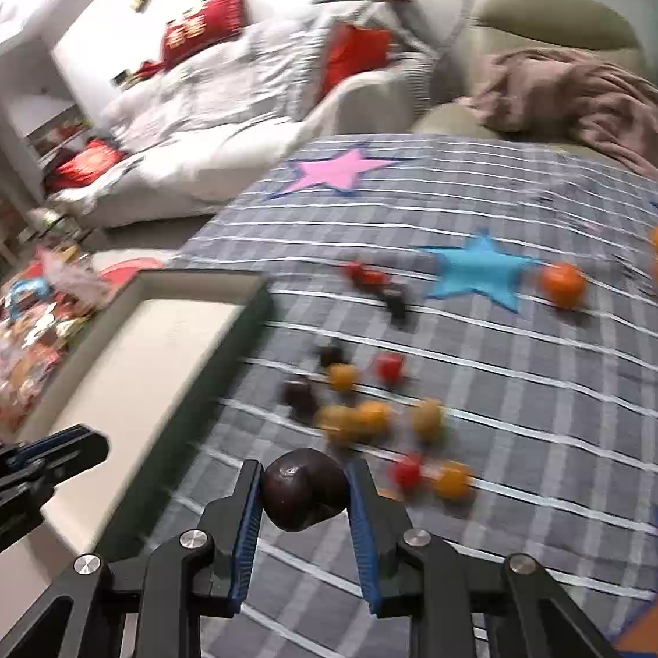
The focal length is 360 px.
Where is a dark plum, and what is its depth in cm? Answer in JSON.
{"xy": [304, 498], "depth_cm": 10.6}
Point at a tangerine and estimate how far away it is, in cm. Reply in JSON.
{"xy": [562, 284], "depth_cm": 22.0}
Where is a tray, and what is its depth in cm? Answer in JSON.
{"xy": [149, 355], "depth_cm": 34.9}
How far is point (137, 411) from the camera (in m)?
0.31
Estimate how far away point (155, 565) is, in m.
0.06
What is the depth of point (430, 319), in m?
0.27
